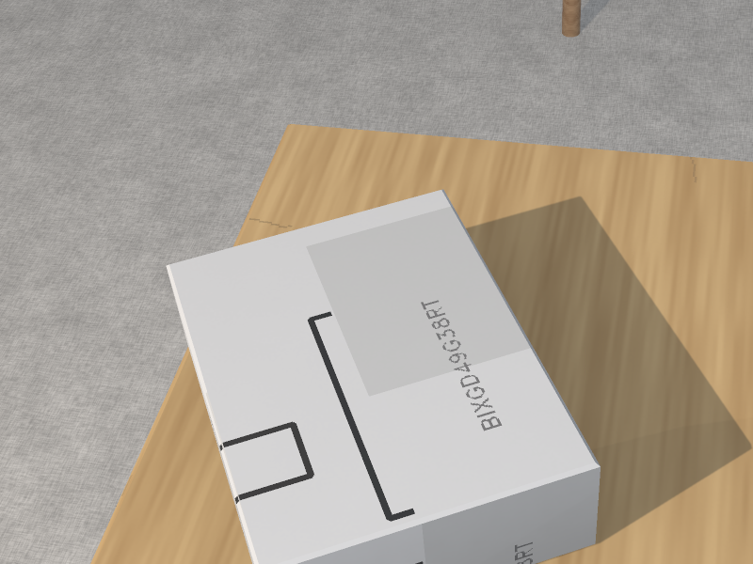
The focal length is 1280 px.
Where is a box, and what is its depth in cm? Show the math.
Position in the image: (382, 398)
Edges: (219, 450), (540, 361)
Apparent span = sqrt((540 - 219)^2 + (450 - 361)^2) = 333 px
True span ≈ 7.0 cm
Depth = focal length * true span / apparent span = 1280 * 7.0 / 333 = 26.9 cm
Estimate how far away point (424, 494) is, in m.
0.249
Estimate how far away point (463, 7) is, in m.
2.043
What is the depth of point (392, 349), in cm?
27.6
